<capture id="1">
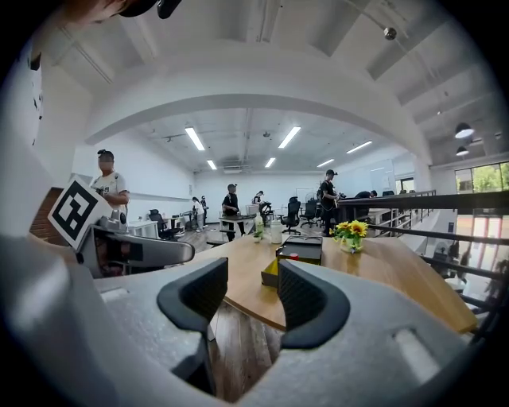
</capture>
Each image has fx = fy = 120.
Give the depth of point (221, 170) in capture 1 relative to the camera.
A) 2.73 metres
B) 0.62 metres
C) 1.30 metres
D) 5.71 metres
D)
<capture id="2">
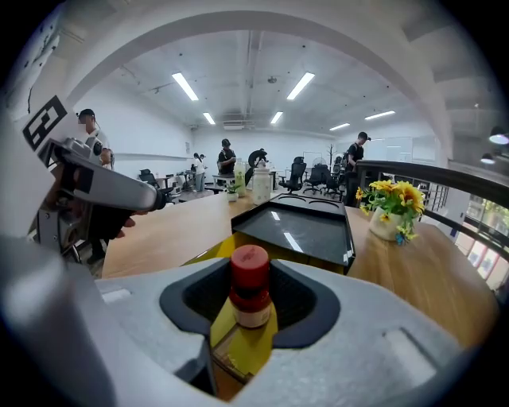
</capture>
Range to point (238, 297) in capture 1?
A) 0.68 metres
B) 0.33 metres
B)
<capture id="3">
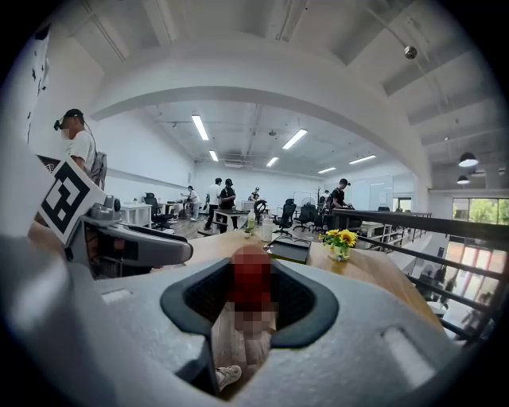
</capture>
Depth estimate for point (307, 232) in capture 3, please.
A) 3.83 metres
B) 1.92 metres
A)
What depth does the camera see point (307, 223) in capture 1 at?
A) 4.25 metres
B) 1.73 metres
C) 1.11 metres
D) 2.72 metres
A)
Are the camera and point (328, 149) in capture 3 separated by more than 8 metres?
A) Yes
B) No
B)
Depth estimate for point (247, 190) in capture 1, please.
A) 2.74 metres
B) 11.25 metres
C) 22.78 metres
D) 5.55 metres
D)
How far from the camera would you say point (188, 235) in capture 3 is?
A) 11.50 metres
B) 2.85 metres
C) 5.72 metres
B)
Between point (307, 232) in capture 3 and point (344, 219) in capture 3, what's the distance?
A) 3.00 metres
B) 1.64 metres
A)
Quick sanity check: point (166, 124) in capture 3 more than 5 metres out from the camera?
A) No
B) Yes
A)
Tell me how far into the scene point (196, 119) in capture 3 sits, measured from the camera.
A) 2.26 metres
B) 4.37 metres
A)
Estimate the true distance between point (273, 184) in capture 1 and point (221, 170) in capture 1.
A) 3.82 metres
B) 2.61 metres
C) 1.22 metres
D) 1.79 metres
B)
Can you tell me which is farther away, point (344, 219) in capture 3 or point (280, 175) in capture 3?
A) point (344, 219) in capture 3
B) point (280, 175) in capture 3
B)
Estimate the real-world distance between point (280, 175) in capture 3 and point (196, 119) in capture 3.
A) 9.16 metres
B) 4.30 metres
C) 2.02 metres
B)
